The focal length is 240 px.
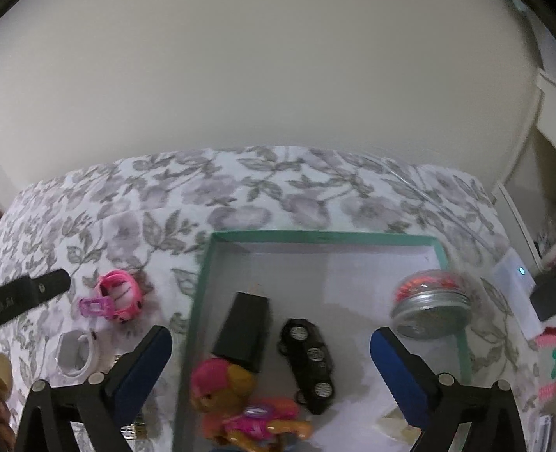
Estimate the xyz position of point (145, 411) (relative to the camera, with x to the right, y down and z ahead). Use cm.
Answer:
(-11.4, 15.5, 13.6)

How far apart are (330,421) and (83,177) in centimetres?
59.6

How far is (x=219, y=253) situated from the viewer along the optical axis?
0.227 meters

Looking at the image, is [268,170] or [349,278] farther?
[268,170]

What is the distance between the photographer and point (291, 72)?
294mm

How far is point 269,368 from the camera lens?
0.164 meters

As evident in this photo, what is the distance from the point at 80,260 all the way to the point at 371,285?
36.1 centimetres

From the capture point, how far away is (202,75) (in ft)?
1.001

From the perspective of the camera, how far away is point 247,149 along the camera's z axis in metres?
0.367

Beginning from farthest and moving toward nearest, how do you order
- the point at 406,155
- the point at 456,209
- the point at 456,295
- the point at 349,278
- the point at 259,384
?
the point at 406,155 > the point at 456,209 > the point at 349,278 > the point at 259,384 > the point at 456,295

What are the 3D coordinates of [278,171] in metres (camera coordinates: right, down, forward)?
(0.002, -0.074, 0.324)

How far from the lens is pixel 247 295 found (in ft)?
0.554

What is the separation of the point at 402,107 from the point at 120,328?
463 millimetres

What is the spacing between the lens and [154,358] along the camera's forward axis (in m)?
0.078

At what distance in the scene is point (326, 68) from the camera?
283 mm

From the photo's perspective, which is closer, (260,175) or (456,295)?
(456,295)

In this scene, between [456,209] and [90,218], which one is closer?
[456,209]

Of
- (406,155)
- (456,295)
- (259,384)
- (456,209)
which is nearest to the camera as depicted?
(456,295)

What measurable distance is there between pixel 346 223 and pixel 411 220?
0.088 meters

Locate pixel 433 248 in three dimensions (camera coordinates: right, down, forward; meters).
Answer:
(0.163, 0.018, 0.213)

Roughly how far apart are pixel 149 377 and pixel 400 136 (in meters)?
0.412

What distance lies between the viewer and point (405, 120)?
313mm

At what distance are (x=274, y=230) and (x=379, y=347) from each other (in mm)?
147
